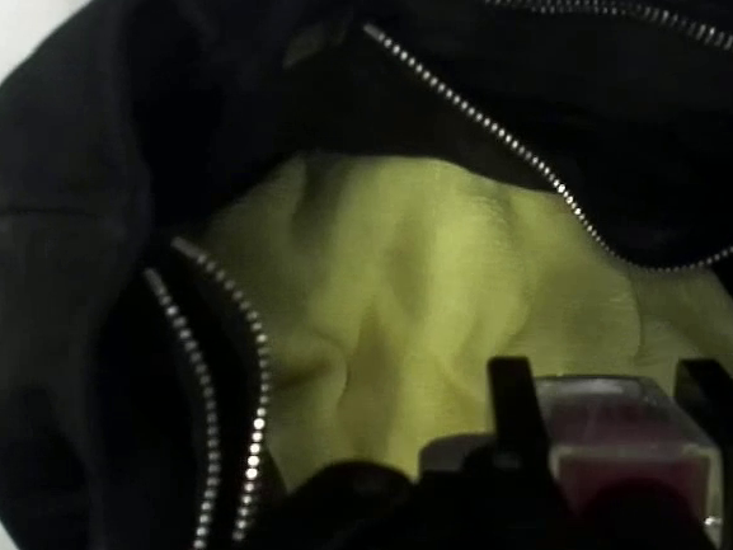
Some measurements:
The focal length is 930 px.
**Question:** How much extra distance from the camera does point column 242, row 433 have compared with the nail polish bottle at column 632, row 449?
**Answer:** 2.4 cm

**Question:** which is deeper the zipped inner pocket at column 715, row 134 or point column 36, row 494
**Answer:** the zipped inner pocket at column 715, row 134

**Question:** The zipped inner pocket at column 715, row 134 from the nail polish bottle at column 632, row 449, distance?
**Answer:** 11.4 cm

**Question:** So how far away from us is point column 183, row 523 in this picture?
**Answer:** 16.1 cm

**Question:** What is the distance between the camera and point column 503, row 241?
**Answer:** 26.5 cm

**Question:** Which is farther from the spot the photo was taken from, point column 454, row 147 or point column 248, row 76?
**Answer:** point column 454, row 147

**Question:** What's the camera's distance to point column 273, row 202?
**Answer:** 26.5 cm

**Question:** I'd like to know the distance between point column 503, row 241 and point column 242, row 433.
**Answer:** 12.5 cm

